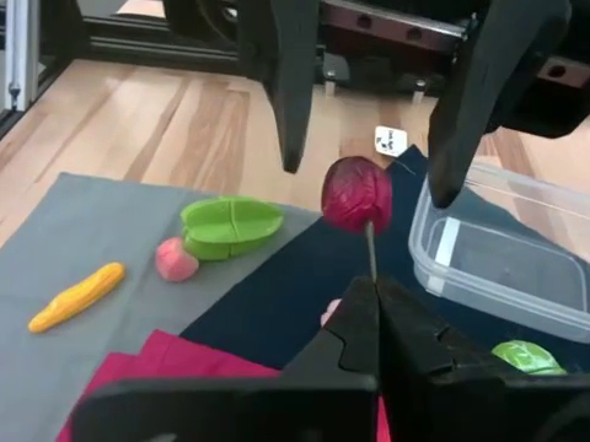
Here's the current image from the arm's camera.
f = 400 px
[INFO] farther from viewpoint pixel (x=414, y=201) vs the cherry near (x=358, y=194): Pixel (x=414, y=201).
